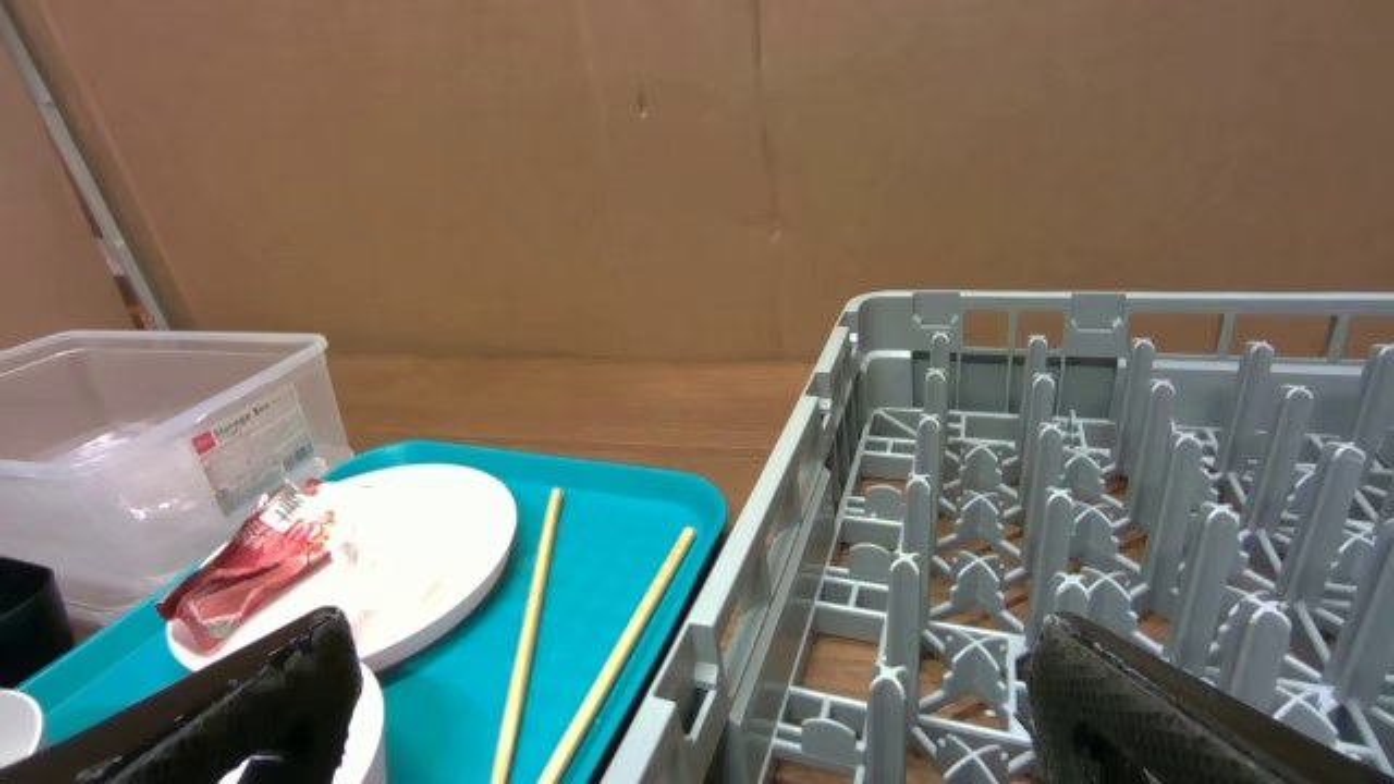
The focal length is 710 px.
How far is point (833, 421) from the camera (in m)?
0.385
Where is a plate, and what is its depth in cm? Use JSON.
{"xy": [428, 515], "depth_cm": 45.4}
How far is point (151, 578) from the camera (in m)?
0.412
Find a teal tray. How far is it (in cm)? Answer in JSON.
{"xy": [632, 504], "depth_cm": 45.3}
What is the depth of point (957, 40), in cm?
48.8
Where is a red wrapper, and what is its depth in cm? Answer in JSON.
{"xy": [273, 554], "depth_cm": 40.5}
